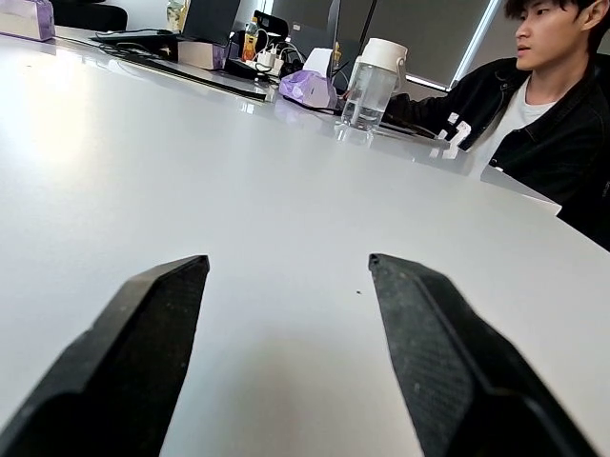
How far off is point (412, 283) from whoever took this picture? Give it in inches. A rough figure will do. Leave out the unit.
3

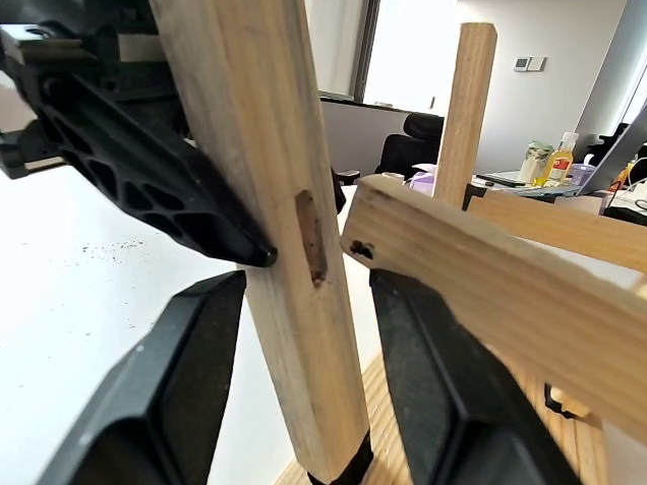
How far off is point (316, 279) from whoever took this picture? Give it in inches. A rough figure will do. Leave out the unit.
4

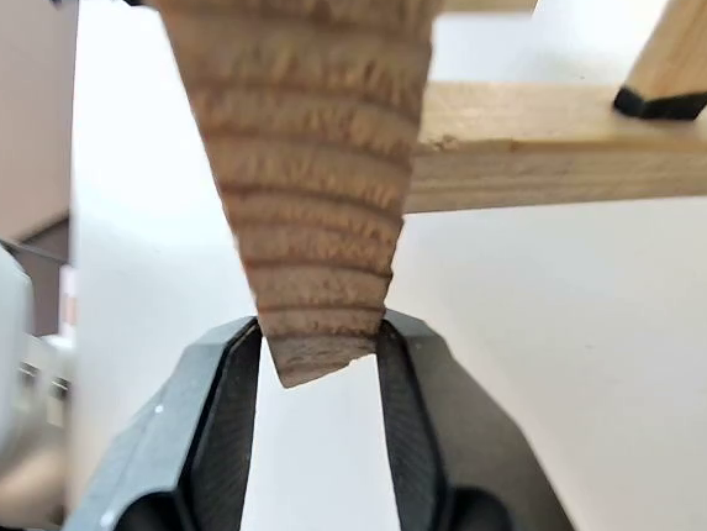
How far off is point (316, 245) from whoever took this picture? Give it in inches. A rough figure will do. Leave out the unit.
3

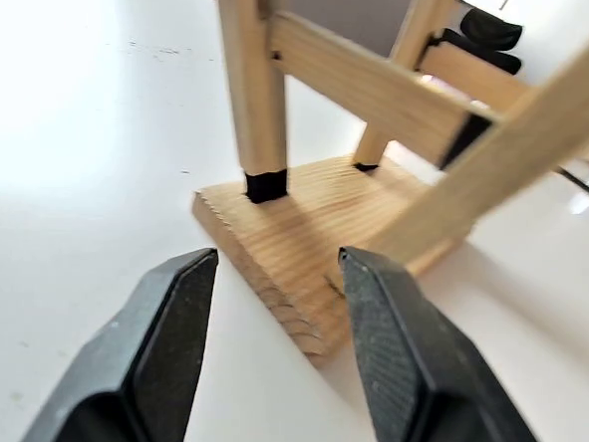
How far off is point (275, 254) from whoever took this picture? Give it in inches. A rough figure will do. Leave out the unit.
7

